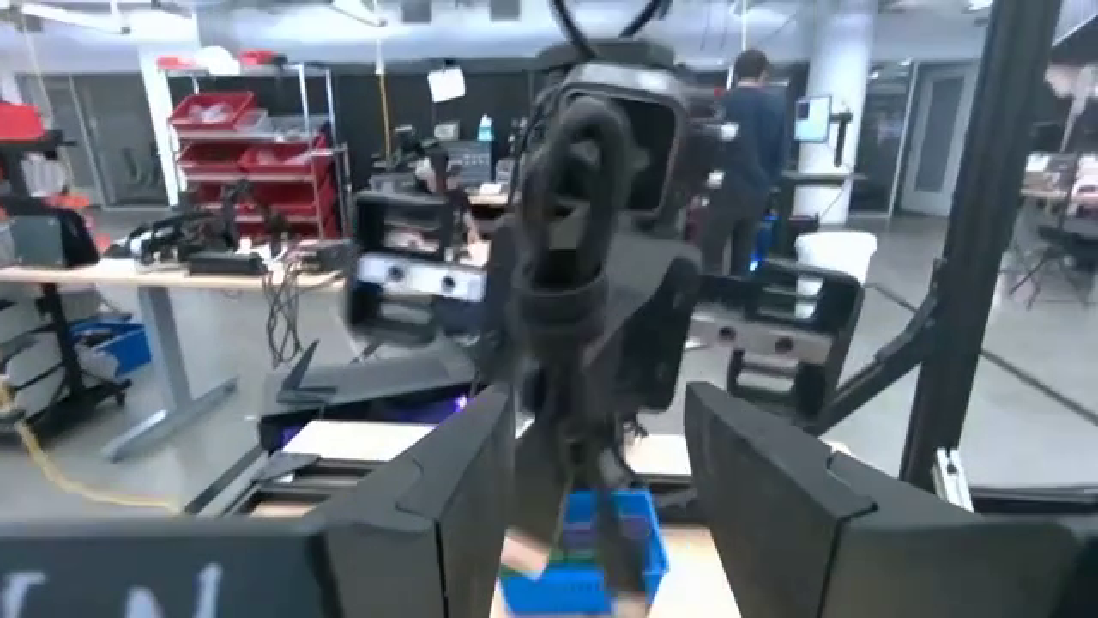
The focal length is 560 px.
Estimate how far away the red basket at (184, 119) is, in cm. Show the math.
Physical span: about 56.8 cm
Edges: (174, 111), (246, 111)
Span in pixels = 246 - 174 = 72 px
Distance = focal length * physical span / span in pixels = 560 * 56.8 / 72 = 441.8 cm
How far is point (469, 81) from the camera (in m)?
4.416
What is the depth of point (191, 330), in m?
3.609
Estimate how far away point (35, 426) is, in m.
2.266
